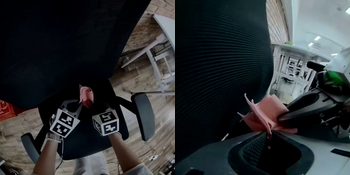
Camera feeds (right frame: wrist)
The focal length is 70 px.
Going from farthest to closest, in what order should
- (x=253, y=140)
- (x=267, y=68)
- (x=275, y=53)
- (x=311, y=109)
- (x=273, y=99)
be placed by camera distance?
(x=275, y=53) > (x=267, y=68) > (x=273, y=99) > (x=311, y=109) > (x=253, y=140)

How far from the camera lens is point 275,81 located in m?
1.819

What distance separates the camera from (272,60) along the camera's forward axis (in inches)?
8.11

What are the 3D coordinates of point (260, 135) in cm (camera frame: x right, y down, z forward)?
(-0.3, 6.4, 7.8)

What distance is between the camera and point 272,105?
12.5cm

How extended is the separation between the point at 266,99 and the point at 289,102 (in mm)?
1146

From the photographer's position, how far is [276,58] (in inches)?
22.84

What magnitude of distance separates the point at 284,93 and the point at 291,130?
1408 mm

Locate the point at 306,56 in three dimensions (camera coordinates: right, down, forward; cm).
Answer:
(41.9, -31.4, 57.4)

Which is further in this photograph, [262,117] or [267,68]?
[267,68]

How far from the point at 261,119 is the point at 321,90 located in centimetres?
13.4

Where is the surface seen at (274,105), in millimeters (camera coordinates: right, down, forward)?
(22, 34, 125)

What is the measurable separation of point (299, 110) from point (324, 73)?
9.3 centimetres

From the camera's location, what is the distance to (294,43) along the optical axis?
9.783 feet

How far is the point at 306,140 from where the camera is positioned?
0.052 m

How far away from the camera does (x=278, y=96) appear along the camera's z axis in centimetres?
126.7

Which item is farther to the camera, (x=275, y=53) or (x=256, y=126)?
(x=275, y=53)

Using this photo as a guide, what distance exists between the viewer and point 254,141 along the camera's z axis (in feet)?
0.206

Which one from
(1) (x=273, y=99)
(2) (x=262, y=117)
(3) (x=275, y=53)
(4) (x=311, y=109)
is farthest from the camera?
(3) (x=275, y=53)

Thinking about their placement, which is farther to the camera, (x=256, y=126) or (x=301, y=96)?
(x=301, y=96)

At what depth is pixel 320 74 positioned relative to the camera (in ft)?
0.376

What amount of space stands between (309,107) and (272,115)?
6.7 cm

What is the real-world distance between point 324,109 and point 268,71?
0.163 metres
